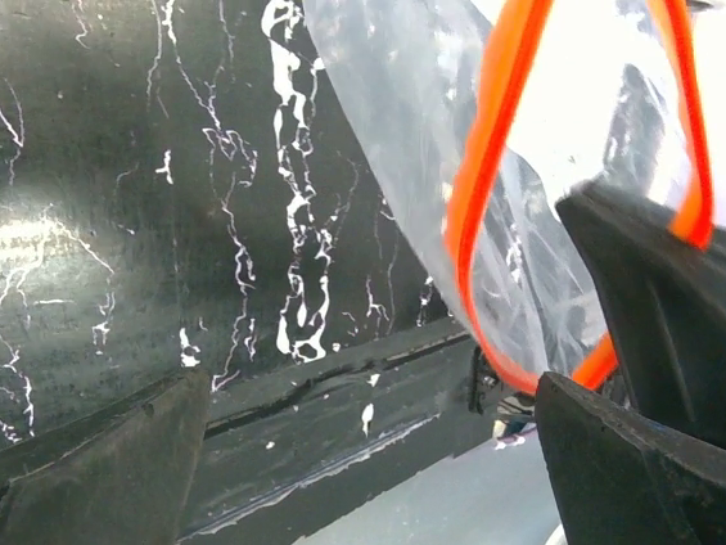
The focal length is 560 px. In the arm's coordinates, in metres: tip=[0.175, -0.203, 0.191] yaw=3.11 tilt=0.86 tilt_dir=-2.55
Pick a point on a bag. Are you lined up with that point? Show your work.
Bag: at (422, 117)
Going straight down, the gripper lands at: (119, 241)
Error right in the image ≈ 0.197 m
Error up in the image ≈ 0.047 m
Image right, in the arm's axes = (cos(yaw), sin(yaw)) = (cos(3.11), sin(3.11)) = (-1.000, 0.032)
Image up, in the arm's axes = (-sin(yaw), cos(yaw)) = (-0.032, -1.000)
Move = error right * image right + error up * image up = 0.197 * (-1.000, 0.032) + 0.047 * (-0.032, -1.000) = (-0.199, -0.041) m
Goal = tip + move = (0.175, -0.203) + (-0.199, -0.041) = (-0.024, -0.244) m
Distance to move = sqrt((-0.199)^2 + (-0.041)^2) = 0.203 m
Lined up (within 0.02 m)? 0.203 >= 0.02, so no
